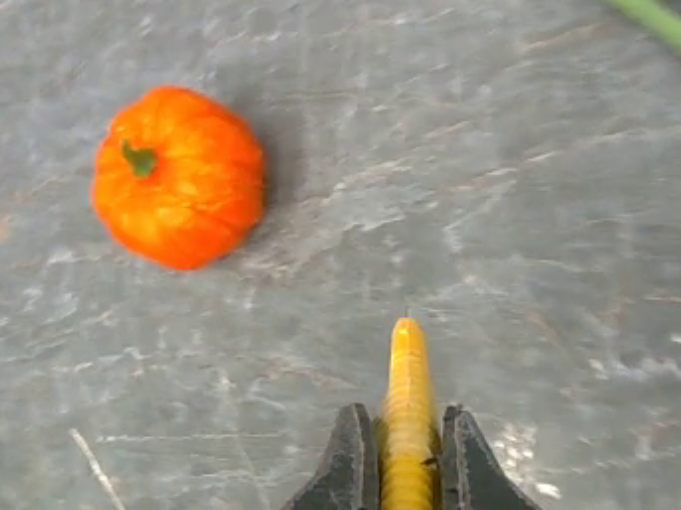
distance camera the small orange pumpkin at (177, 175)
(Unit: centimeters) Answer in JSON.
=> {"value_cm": 33.7}
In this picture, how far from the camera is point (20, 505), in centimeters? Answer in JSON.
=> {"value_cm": 42.5}
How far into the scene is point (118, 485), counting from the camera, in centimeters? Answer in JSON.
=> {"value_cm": 39.2}
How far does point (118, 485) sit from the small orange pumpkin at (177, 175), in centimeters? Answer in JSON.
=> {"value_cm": 16.3}
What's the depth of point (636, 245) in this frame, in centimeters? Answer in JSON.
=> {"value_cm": 28.2}
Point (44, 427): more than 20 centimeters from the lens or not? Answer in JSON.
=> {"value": true}
